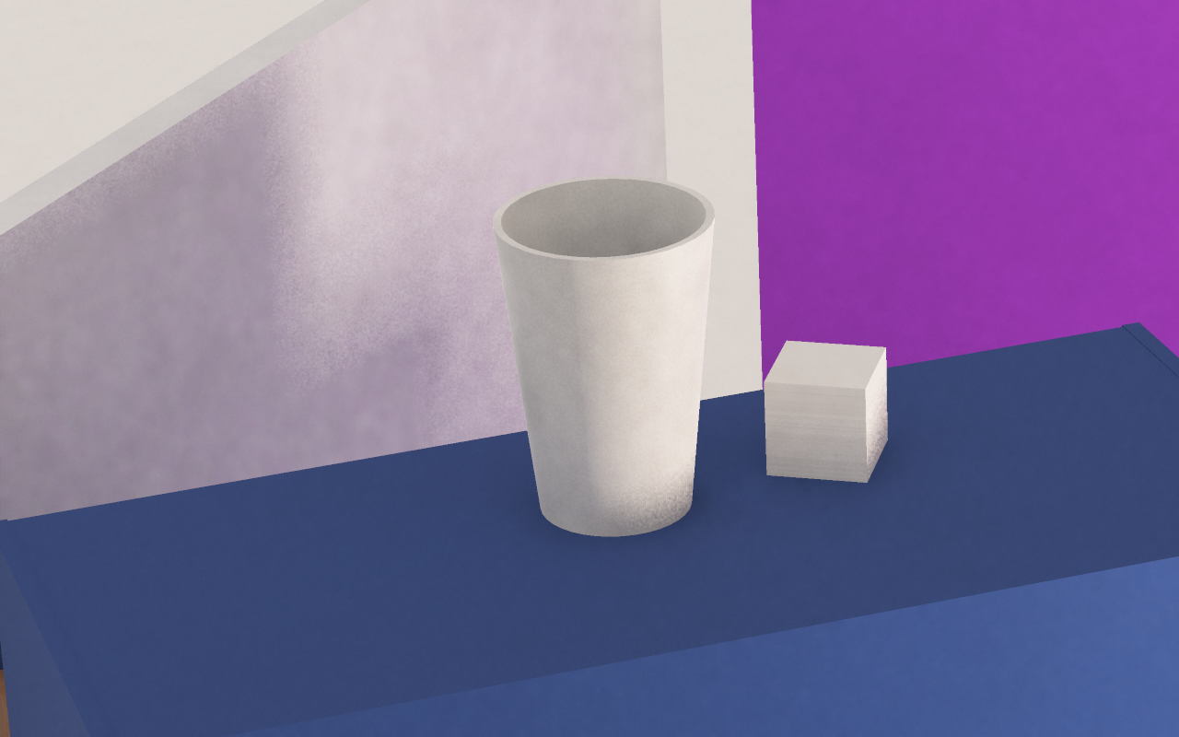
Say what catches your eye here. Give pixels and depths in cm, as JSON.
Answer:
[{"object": "cup", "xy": [609, 345], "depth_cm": 163.0}]

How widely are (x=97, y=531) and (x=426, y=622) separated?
14.7cm

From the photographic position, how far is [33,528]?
5.565 ft

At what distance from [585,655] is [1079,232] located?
0.78m

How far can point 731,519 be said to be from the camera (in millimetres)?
1679

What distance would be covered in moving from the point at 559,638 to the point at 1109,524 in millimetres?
208

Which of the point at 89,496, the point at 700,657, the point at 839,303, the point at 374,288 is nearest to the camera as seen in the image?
the point at 700,657

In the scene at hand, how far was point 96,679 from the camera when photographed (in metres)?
1.59

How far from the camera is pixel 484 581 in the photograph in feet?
5.38

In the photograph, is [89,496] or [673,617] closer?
[673,617]

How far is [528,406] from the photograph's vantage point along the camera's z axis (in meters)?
1.67

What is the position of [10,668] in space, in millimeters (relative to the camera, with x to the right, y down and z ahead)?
(-212, 110, 1706)

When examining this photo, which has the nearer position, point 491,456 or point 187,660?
point 187,660

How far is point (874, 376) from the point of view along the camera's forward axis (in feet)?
5.58

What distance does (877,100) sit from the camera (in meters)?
2.34

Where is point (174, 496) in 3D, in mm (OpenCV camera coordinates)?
(-153, 47, 1716)

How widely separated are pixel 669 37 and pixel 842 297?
12.605ft

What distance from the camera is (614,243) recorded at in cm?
168.9
